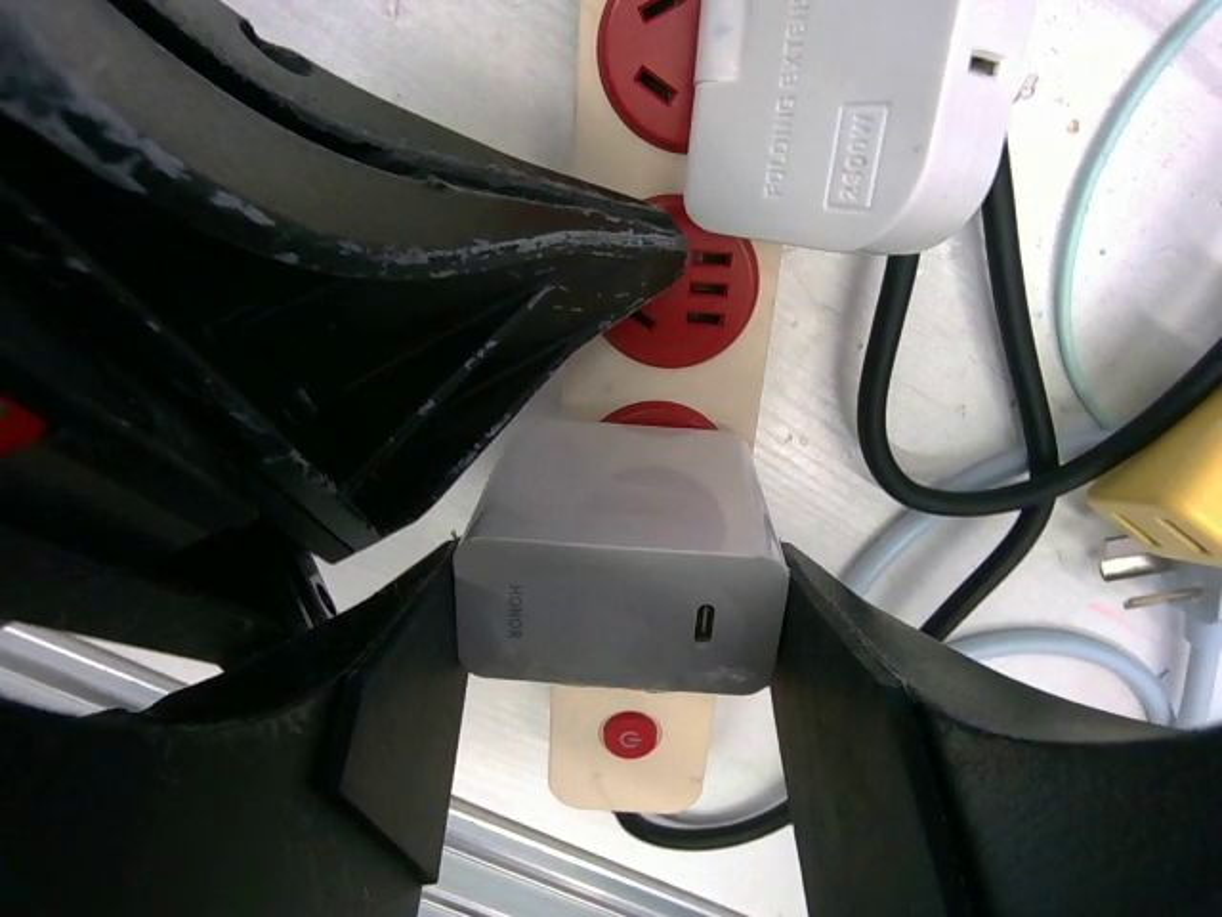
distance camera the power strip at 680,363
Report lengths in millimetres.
164
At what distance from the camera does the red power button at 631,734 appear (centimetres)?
20.2
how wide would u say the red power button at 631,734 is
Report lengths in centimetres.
1.5
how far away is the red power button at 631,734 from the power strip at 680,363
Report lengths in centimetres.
10.2
